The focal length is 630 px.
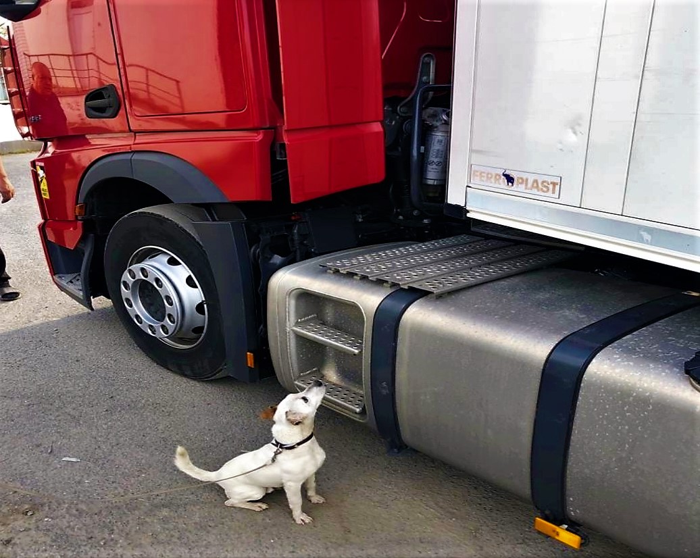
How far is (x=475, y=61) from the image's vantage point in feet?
7.38

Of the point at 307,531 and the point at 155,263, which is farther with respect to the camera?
the point at 155,263

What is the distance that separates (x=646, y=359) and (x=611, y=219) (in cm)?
46

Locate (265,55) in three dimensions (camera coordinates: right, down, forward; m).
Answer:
(-0.36, -0.95, 2.67)

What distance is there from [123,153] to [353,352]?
1.76 m

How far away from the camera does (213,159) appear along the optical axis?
289 cm

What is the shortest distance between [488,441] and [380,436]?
604 mm

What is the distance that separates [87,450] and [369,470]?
1358 mm

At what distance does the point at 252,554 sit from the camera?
229cm

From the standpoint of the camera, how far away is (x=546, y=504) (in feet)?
6.56

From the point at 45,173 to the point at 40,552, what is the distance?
8.08 ft

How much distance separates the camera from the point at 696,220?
1749 mm

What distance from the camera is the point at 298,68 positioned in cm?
264

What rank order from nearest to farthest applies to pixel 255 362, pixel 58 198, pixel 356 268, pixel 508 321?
pixel 508 321 → pixel 356 268 → pixel 255 362 → pixel 58 198

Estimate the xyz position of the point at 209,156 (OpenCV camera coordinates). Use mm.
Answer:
(-654, -569, 2900)

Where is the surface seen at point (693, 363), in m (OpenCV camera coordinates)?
(0.91, 0.22, 1.66)

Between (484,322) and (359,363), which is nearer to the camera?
(484,322)

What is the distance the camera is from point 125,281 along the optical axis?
11.7ft

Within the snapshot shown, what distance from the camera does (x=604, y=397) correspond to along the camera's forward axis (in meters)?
1.77

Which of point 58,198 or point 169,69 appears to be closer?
point 169,69

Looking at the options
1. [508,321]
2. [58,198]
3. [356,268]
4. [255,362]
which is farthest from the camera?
[58,198]

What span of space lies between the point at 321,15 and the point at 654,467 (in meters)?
2.12

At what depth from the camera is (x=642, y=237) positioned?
1.89 m
